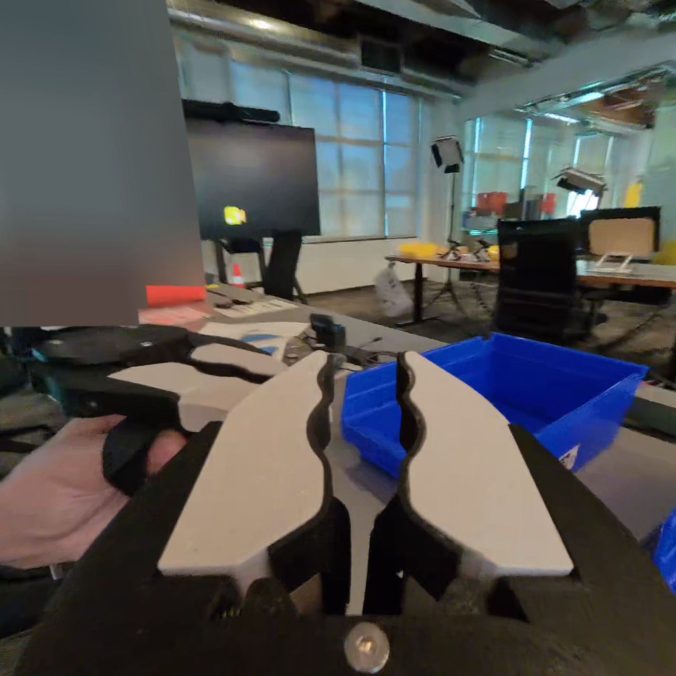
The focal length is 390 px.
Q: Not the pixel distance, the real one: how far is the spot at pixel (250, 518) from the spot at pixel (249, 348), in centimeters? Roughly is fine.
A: Looks like 16 centimeters.
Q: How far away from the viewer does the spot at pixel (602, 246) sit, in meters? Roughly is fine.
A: I'd say 2.40 meters.
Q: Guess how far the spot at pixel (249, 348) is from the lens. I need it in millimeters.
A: It's 218 millimeters away.
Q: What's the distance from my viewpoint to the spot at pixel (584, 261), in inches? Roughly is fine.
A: Approximately 104 inches.
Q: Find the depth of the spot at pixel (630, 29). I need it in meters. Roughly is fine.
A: About 4.22 meters.
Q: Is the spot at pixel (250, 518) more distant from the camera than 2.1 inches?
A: Yes.
